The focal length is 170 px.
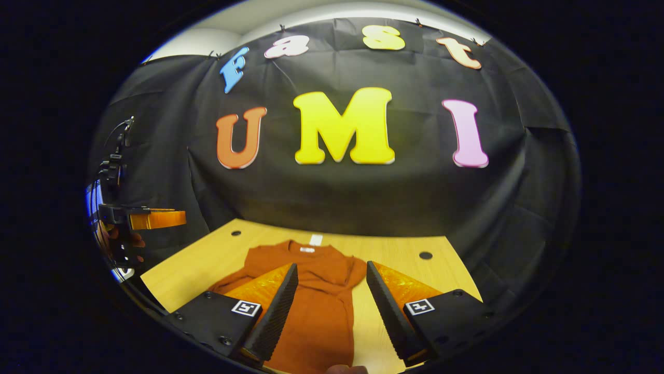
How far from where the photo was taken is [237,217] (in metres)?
0.85

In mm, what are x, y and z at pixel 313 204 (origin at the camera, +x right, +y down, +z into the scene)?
(-77, 62, 659)

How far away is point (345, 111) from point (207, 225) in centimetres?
104.1

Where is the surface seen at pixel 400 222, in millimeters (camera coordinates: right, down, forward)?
(276, 144, 625)

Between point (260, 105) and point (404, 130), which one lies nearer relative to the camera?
point (404, 130)

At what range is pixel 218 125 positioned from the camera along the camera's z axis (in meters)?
0.61

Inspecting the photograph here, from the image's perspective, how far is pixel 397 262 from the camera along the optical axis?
0.50 meters

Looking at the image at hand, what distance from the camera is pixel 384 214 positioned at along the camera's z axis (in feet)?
2.03

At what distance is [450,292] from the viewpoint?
0.06 m

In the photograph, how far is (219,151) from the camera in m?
0.65

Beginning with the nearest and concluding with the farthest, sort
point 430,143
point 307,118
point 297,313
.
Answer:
1. point 297,313
2. point 430,143
3. point 307,118

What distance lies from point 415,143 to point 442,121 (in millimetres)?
159

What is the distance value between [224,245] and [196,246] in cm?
16.7

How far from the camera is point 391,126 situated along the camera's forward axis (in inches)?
19.72

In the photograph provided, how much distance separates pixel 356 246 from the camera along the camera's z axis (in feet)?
2.06

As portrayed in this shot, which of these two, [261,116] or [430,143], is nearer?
[430,143]

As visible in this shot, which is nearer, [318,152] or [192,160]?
[318,152]

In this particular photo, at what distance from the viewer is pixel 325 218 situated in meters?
0.69

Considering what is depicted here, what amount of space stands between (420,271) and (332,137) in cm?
59.8

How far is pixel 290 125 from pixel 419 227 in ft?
2.28

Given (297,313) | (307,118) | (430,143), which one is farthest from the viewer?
(307,118)

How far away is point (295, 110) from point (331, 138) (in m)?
0.20

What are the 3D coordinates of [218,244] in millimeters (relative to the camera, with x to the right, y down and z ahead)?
(-517, 275, 586)
